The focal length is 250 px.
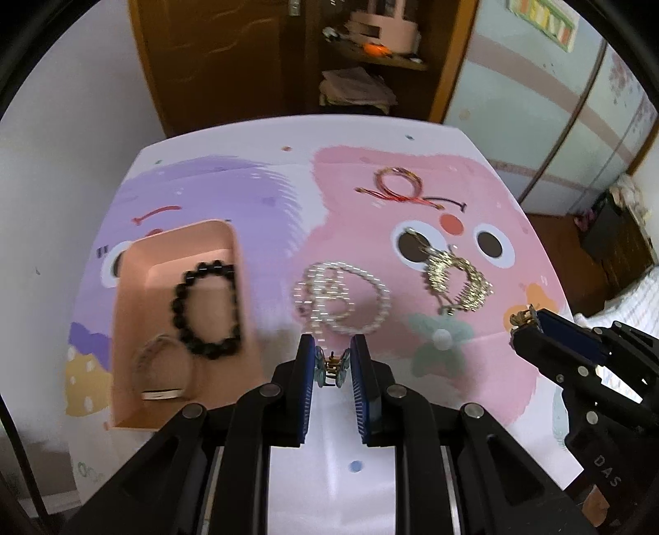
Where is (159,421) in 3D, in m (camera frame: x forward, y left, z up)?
(0.158, 0.146, -0.123)

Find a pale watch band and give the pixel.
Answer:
(163, 371)

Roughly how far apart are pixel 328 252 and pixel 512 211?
304 millimetres

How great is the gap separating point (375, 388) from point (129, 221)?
36.7 cm

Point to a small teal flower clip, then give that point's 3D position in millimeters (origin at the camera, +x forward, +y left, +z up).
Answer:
[330,367], at (132, -2, -48)

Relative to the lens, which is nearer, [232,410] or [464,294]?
[232,410]

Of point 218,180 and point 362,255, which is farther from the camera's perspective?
point 218,180

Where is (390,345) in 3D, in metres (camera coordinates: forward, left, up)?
(0.211, -0.055, -0.057)

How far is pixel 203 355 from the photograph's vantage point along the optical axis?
7.58 inches

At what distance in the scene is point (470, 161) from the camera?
36.1cm

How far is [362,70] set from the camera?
927mm

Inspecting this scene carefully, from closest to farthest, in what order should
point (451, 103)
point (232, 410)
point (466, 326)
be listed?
point (232, 410), point (466, 326), point (451, 103)

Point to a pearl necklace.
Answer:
(342,301)

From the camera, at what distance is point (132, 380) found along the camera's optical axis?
162 millimetres

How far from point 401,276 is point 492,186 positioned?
0.867 ft

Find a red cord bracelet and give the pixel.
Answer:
(398, 185)

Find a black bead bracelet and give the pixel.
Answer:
[208,309]

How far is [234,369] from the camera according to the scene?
19.1 centimetres

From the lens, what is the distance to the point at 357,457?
0.165m

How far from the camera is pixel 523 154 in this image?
829mm

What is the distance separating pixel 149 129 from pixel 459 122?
1.460 meters

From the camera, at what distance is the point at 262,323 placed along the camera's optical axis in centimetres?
21.6

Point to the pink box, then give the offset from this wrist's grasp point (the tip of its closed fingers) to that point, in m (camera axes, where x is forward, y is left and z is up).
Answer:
[132,313], offset (0.059, 0.187, 0.002)
